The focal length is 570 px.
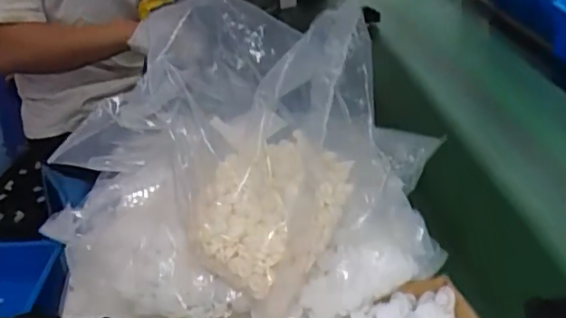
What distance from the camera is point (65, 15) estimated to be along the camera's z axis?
0.99 m

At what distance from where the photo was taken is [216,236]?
46.3cm

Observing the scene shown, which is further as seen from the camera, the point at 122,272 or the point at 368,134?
the point at 368,134

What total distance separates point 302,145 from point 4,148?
1477 millimetres

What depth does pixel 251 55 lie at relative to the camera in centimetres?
54.4

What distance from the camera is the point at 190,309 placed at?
478 millimetres

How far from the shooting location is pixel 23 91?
1032 mm

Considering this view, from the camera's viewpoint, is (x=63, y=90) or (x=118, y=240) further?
(x=63, y=90)

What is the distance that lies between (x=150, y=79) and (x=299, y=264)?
0.675ft

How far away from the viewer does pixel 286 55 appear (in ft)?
1.65

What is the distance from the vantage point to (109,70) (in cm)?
103.4

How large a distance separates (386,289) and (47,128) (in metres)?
0.83

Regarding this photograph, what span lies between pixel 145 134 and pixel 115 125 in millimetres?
29

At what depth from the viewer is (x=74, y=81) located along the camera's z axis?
102.2 centimetres

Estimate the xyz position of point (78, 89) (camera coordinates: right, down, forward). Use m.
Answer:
(-0.372, -0.127, 1.014)

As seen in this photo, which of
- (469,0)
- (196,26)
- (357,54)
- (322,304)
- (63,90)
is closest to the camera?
(322,304)

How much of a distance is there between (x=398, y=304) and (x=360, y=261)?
0.05 meters

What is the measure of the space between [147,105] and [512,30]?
0.78 m

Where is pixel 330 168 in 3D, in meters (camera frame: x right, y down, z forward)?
(0.044, 0.009, 0.538)

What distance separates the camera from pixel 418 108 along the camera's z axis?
106.5cm

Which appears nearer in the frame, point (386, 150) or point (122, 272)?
point (122, 272)

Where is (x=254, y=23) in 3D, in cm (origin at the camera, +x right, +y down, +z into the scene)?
(-2.6, -12.6, 52.4)

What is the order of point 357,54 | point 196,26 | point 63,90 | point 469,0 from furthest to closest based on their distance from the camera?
point 469,0 > point 63,90 > point 196,26 > point 357,54
